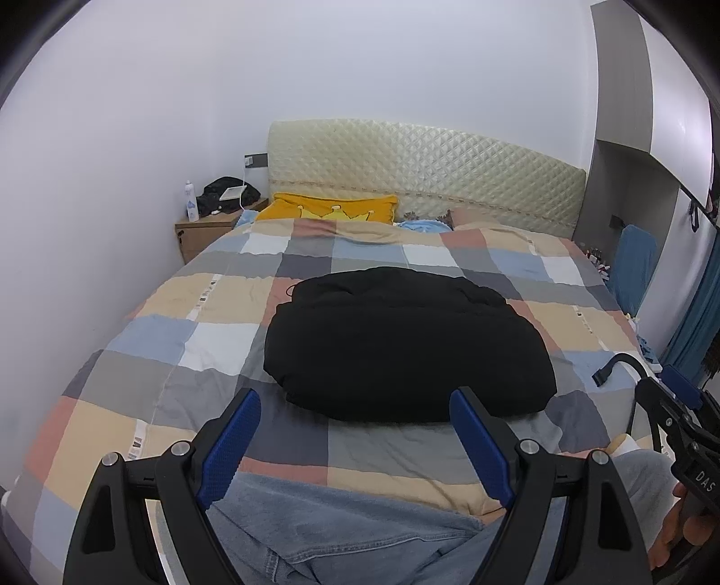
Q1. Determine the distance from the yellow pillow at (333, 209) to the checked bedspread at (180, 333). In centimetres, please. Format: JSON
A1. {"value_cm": 82.6}

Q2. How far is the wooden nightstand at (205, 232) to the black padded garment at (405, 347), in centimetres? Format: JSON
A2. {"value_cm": 121.7}

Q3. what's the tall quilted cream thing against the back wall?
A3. It's the bed's headboard.

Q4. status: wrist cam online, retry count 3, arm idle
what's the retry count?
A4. 3 retries

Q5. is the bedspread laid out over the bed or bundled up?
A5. It's laid out over the bed.

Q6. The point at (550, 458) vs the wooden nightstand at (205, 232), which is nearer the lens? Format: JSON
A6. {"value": "point at (550, 458)"}

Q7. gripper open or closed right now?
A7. Open

